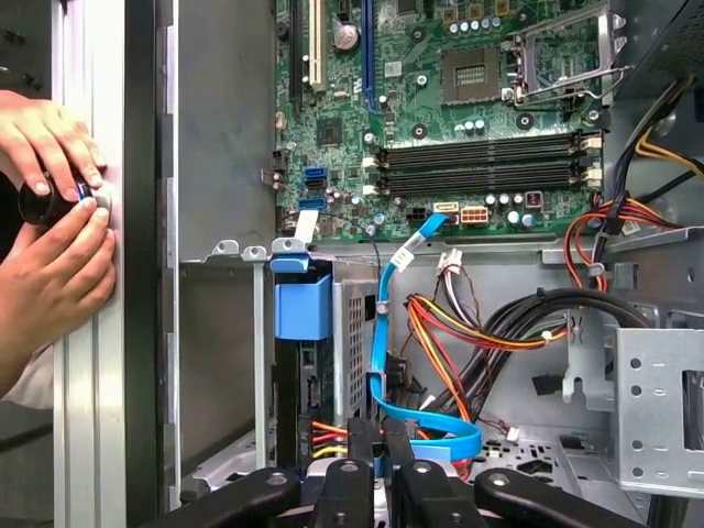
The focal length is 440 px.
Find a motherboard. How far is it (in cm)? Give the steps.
Position in the image: (421, 109)
Opposite edges: (276, 120), (598, 120)
Size in pixels = 598 - 276 = 322 px
Physical size ≈ 24.1 cm
Distance = focal length · physical size / size in pixels = 440 · 24.1 / 322 = 32.9 cm
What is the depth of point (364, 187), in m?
0.322
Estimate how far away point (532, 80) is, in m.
0.301
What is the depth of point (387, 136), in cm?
33.7
